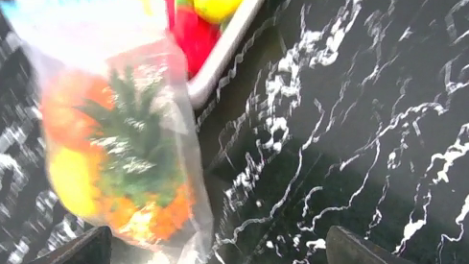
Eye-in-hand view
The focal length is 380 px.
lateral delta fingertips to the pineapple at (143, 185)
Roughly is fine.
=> 7 centimetres left.
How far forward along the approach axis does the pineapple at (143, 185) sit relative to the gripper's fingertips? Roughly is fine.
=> 16 centimetres.
